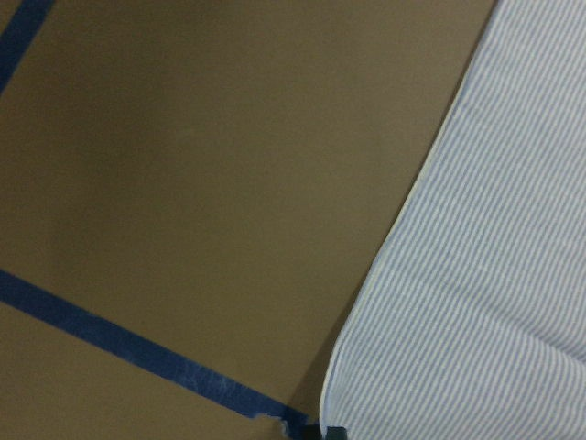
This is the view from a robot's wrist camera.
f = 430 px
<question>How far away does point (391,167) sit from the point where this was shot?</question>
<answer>around 16.4 cm</answer>
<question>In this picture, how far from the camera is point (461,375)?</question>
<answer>around 16.5 cm</answer>
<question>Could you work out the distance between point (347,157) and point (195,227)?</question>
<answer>around 6.3 cm</answer>
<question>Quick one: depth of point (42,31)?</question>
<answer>around 15.1 cm</answer>
